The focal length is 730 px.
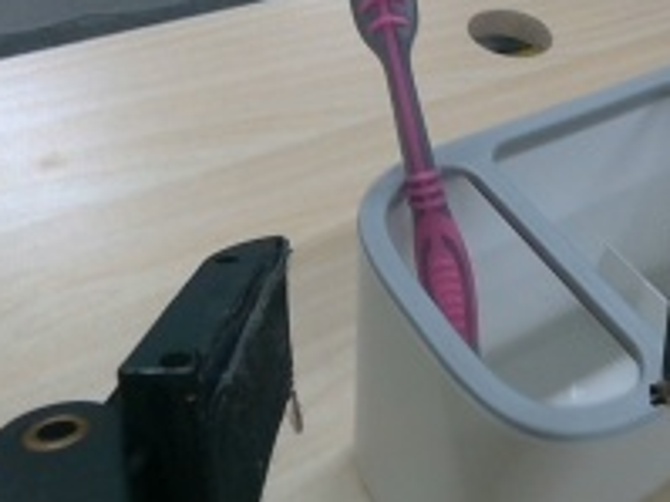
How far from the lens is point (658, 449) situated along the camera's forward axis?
17.4cm

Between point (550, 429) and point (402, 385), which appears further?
point (402, 385)

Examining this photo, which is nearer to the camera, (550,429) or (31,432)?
(31,432)

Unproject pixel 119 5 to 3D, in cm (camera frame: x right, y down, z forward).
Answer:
(-44.1, -51.1, 156.7)

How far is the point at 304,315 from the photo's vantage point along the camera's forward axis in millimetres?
281

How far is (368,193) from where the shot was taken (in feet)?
0.53

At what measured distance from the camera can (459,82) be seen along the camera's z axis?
0.38 m

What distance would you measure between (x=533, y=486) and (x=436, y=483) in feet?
0.12

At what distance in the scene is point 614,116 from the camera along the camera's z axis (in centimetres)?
19.4

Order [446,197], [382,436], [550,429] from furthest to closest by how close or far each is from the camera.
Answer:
[382,436] → [446,197] → [550,429]

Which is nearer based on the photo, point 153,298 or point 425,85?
point 153,298

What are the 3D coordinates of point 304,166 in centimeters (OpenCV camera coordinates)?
(-1.3, -3.8, 33.6)

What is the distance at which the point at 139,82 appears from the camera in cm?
37.2

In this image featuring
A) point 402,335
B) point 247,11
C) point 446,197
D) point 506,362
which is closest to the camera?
point 402,335

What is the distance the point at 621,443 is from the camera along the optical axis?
0.14m

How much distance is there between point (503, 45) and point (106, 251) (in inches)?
10.59

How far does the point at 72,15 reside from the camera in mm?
1533

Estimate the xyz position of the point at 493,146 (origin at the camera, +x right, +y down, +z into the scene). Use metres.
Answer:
(0.039, -0.025, 0.175)

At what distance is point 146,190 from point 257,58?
0.353 feet

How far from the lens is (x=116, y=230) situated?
0.31 m

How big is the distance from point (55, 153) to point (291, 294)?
13.0 centimetres

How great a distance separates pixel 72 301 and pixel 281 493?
0.358 feet

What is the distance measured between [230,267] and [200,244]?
0.21m
